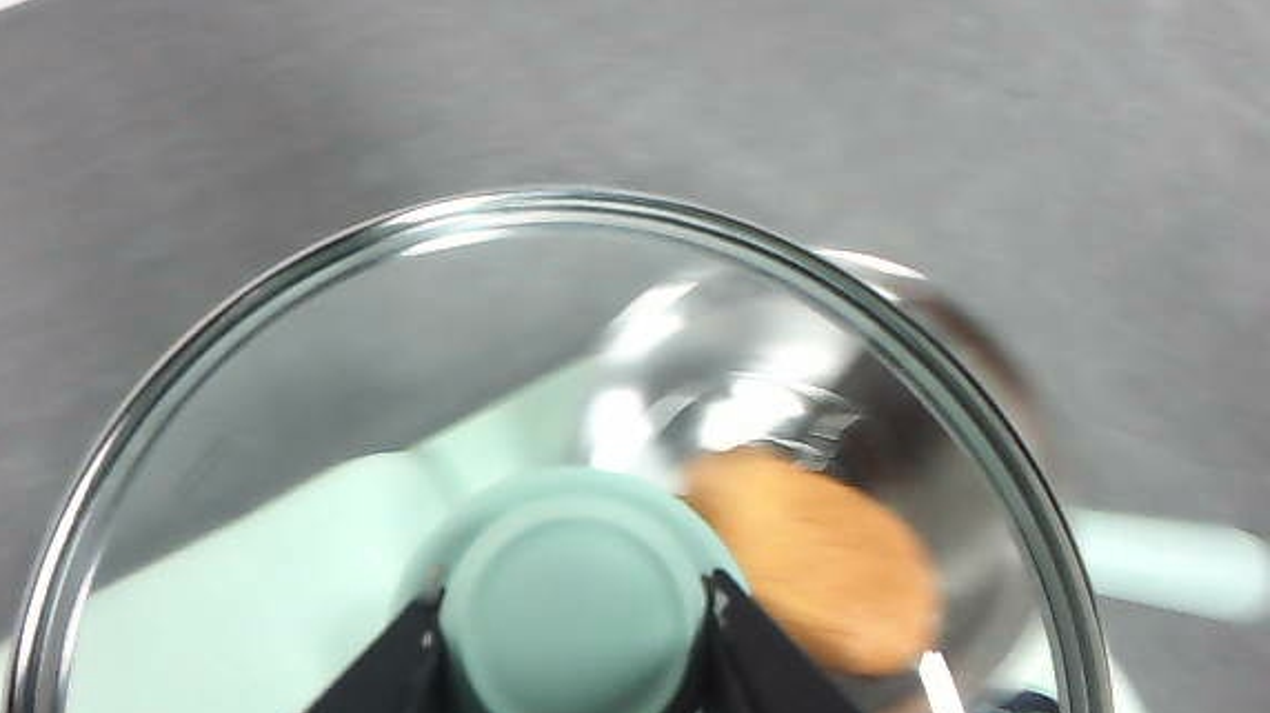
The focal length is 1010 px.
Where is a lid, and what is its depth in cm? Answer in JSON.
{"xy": [467, 400], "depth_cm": 44.7}
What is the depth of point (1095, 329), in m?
0.50
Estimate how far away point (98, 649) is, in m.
0.35
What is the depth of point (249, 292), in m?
0.17
